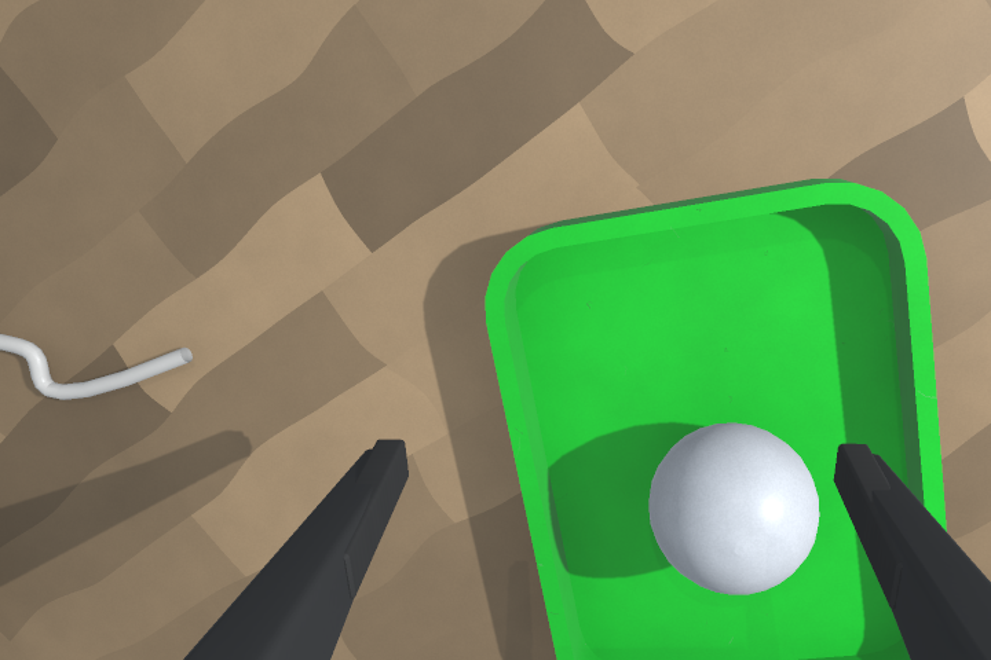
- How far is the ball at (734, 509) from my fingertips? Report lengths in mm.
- Roughly 106 millimetres.
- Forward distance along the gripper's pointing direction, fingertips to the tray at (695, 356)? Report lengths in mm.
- Roughly 134 millimetres.
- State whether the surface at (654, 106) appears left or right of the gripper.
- Right.
